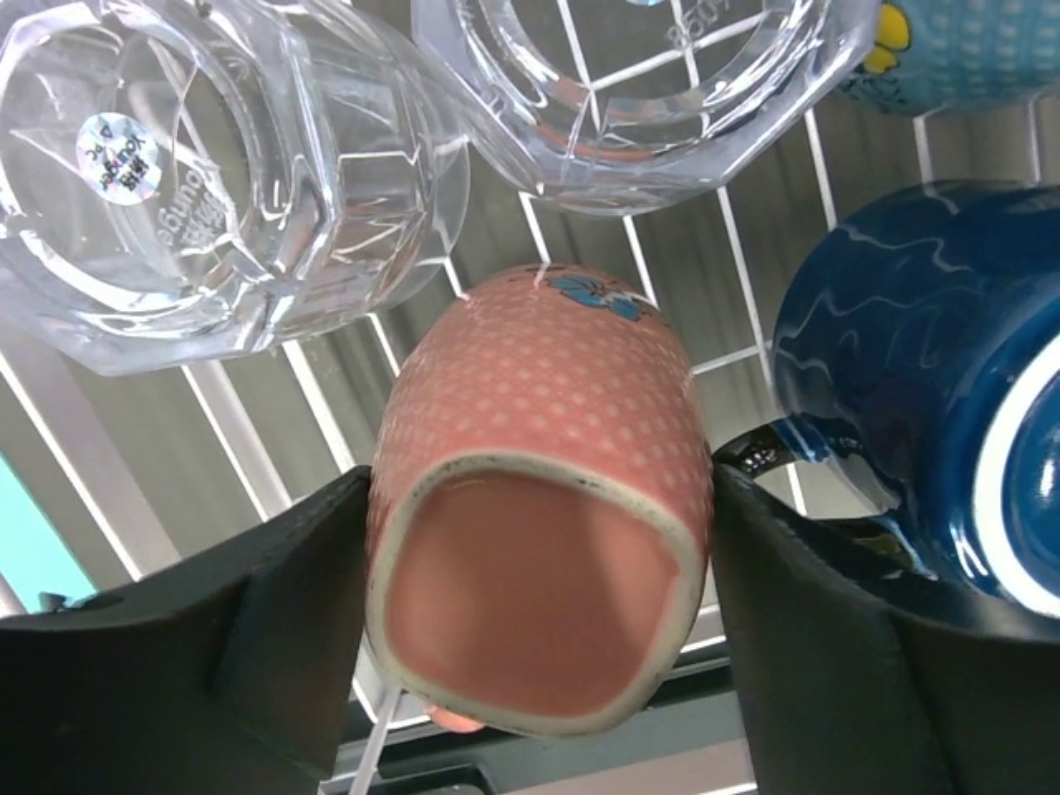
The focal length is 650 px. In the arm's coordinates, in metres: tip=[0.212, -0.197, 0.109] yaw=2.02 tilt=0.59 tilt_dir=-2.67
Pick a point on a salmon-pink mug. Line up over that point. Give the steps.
Salmon-pink mug: pixel (530, 431)
Where the gripper would land: (542, 481)
Error right in the image ≈ 0.000 m
Error up in the image ≈ 0.027 m
Image right, in the arm's axes = (cos(yaw), sin(yaw)) = (cos(2.02), sin(2.02)) = (-0.434, 0.901)
Image up, in the arm's axes = (-sin(yaw), cos(yaw)) = (-0.901, -0.434)
Move = error right * image right + error up * image up = 0.000 * (-0.434, 0.901) + 0.027 * (-0.901, -0.434) = (-0.024, -0.012) m
New position = tip + move = (0.212, -0.197) + (-0.024, -0.012) = (0.188, -0.209) m
Length of the move = sqrt((-0.024)^2 + (-0.012)^2) = 0.027 m
Lined up to begin with (within 0.02 m)? 0.027 >= 0.02, so no
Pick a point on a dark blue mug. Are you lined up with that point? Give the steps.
Dark blue mug: pixel (928, 383)
Where the gripper would land: (542, 481)
Error right in the image ≈ 0.071 m
Error up in the image ≈ 0.029 m
Image right, in the arm's axes = (cos(yaw), sin(yaw)) = (cos(2.02), sin(2.02)) = (-0.434, 0.901)
Image up, in the arm's axes = (-sin(yaw), cos(yaw)) = (-0.901, -0.434)
Move = error right * image right + error up * image up = 0.071 * (-0.434, 0.901) + 0.029 * (-0.901, -0.434) = (-0.057, 0.051) m
New position = tip + move = (0.212, -0.197) + (-0.057, 0.051) = (0.155, -0.146) m
Length of the move = sqrt((-0.057)^2 + 0.051^2) = 0.076 m
Lined up (within 0.02 m)? 0.076 >= 0.02, so no
